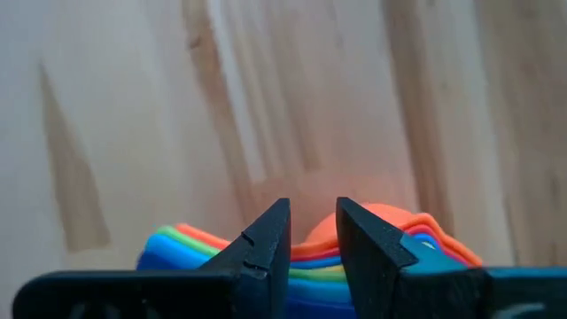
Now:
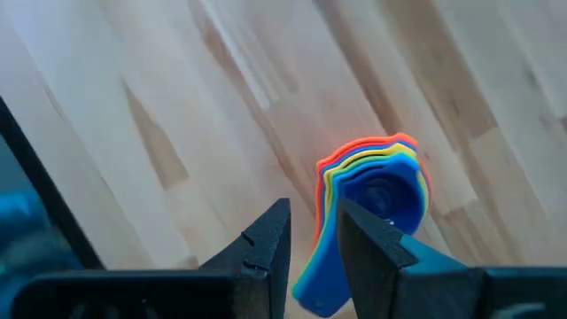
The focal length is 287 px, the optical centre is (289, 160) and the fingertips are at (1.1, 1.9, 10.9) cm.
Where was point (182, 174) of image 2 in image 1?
[100, 238]
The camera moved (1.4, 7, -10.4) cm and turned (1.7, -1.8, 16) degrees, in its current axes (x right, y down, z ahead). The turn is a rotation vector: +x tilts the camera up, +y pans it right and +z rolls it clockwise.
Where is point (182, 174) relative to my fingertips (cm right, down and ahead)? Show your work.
Same point in image 1: (100, 238)
Lens distortion: small
Without the rotation = (100, 238) rotated by (-1.7, 1.8, -16) degrees = (140, 293)
Shift in y = 293 - 174 = 119 px
Pixels from centre = 293 - 160 = 133 px
Depth = (focal length × move down - pixels from centre × move ahead) / shift = (287 × 7 - 133 × (-10.4)) / 119 = (2009 - (-1383.2)) / 119 = 3392.2 / 119 = 28.5 cm
Right of the camera = (x - centre x) × depth / focal length = (182 - 289) × 28.5 / 287 = -10.6 cm
Down from the camera = (y - centre y) × depth / focal length = (174 - 160) × 28.5 / 287 = 1.4 cm
From the fingertips = (right, down, depth) - fingertips = (-10.6, 1.4, 28.5) - (1.1, 1.9, 10.9) = (-11.7, -0.5, 17.6) cm
Is that point where the fingertips would close? no
